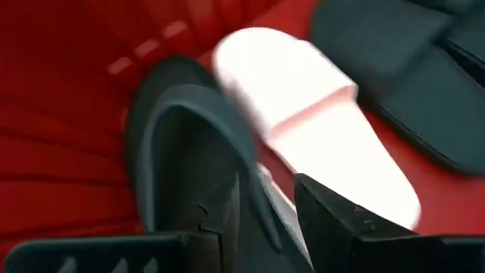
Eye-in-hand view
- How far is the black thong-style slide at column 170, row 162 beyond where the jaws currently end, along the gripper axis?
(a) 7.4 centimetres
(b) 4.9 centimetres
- a
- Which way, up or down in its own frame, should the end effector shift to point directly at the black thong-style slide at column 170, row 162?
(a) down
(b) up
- a
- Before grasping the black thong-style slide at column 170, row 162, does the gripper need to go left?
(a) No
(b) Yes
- b
